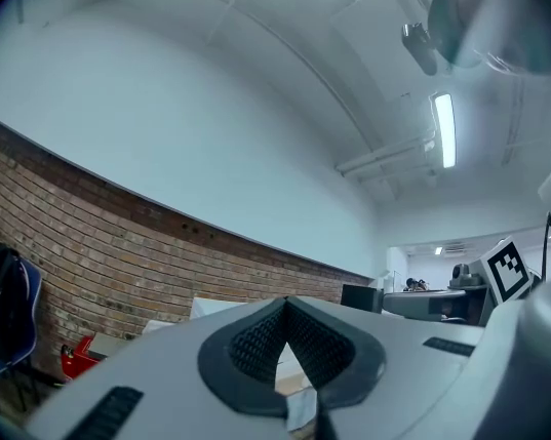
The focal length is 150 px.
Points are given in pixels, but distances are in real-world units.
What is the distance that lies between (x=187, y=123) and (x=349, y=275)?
273.5 centimetres

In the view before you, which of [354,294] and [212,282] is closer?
[212,282]

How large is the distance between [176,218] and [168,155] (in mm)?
400

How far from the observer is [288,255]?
4.859 feet

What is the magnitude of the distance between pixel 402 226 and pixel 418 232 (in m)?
0.350

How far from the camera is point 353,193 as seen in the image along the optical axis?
2.443 meters

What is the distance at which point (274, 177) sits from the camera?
1330mm

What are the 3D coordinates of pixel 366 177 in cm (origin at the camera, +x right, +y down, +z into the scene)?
(176.5, -83.0, 268.9)

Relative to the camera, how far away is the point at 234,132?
112.5 centimetres

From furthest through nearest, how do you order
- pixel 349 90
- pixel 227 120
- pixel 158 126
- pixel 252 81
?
1. pixel 349 90
2. pixel 252 81
3. pixel 227 120
4. pixel 158 126

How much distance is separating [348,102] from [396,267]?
15.609 feet

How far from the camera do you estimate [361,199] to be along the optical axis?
8.742ft

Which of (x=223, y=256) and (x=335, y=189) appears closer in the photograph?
(x=223, y=256)

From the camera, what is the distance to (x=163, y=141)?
779 mm

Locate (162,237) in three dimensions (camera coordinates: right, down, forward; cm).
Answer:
(-69.8, 10.4, 83.8)

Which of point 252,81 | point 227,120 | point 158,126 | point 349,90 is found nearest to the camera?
point 158,126

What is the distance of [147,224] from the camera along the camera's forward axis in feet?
2.592

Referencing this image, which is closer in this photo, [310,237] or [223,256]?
[223,256]

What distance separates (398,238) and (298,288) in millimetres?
2665

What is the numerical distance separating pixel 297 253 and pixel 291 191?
58.9cm

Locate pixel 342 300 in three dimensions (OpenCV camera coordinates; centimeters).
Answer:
(78.5, 94.8, 161.1)

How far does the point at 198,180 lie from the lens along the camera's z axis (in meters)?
0.908

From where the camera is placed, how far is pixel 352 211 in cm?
230.1
